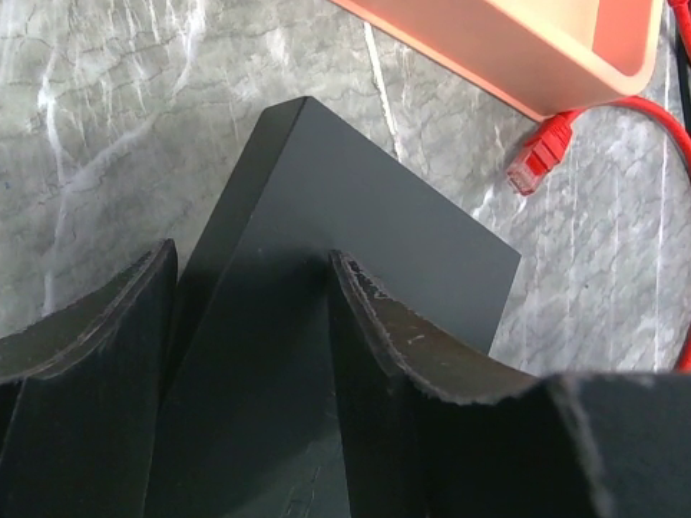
lateral gap from the fingertips to the red plug at (544, 149) - right: 0.105 m
the red plug at (544, 149) approach depth from the gripper tips - 0.067 m
the orange tray at (512, 9) range from camera - 0.172 m
